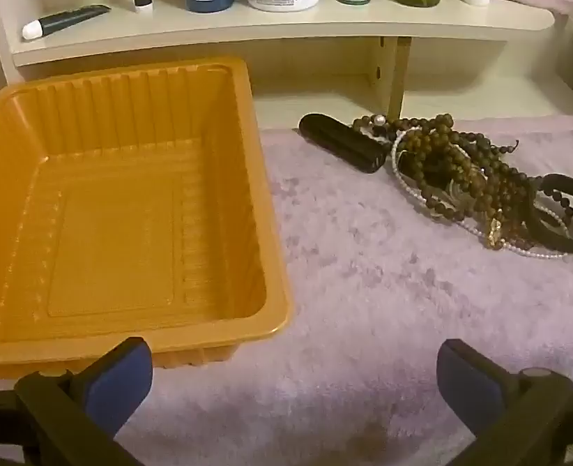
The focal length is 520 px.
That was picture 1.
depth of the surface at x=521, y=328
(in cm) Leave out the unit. 30.3
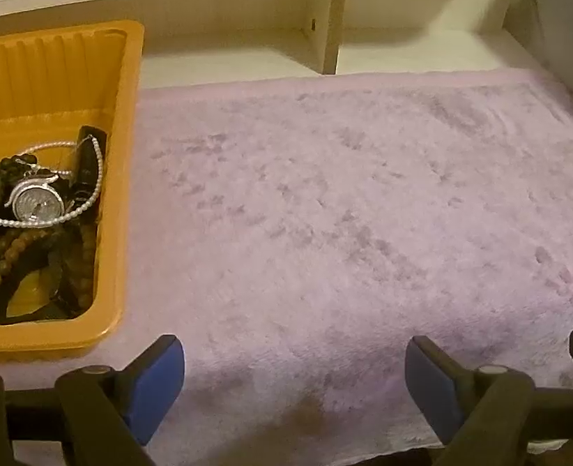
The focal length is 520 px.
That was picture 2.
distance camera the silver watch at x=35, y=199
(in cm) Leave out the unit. 26.7
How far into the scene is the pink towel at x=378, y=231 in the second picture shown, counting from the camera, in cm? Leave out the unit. 31.8
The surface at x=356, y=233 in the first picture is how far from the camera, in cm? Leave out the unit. 36.2
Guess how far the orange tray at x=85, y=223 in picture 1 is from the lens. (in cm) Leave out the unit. 36.8
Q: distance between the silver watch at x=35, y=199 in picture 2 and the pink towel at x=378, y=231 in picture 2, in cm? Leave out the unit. 20.4
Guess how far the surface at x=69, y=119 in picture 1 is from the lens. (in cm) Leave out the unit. 40.2
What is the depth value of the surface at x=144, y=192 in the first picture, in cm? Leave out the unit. 39.0
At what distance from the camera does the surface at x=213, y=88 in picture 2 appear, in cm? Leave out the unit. 41.2
